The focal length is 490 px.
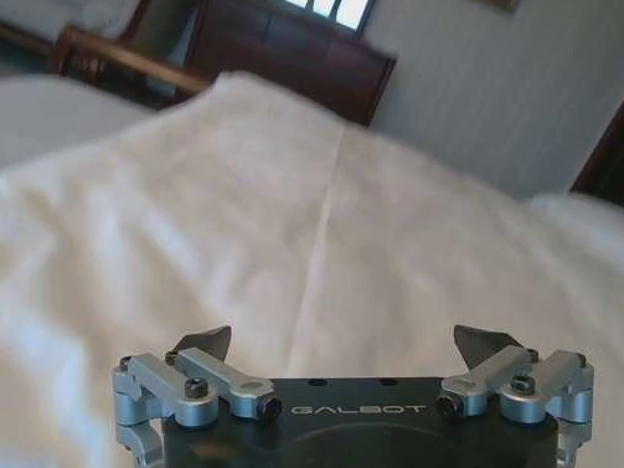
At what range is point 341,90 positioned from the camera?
2.840 m

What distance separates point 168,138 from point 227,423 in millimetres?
600

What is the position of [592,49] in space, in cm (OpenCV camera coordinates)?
(182.6, -120.5, 311.6)

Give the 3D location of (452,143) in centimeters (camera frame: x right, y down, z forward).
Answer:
(97.6, -63.1, 337.7)

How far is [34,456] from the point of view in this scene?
0.195m

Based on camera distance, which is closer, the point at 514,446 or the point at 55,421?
the point at 514,446

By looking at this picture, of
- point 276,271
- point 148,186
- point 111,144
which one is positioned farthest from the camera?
point 111,144

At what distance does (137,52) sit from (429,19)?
226.6cm

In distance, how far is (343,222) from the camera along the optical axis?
0.579m

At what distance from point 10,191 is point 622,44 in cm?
372.0

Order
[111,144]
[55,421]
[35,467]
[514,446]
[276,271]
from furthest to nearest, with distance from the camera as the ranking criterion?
1. [111,144]
2. [276,271]
3. [55,421]
4. [35,467]
5. [514,446]

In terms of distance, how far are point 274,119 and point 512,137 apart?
2790 mm

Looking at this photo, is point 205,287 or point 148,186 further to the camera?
point 148,186

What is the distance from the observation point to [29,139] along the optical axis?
0.915 meters

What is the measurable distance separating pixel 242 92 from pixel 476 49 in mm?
2474

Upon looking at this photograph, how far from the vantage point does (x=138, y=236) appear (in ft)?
1.279

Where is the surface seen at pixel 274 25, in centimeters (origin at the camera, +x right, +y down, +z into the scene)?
(-20.9, -117.5, 272.8)

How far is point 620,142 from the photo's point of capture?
10.442ft

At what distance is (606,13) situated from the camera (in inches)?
119.55

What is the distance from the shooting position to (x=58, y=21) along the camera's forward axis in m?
2.570

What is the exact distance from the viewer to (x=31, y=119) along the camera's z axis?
1012mm

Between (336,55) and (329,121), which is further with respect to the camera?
(336,55)

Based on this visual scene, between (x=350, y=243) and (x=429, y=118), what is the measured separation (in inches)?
118.48
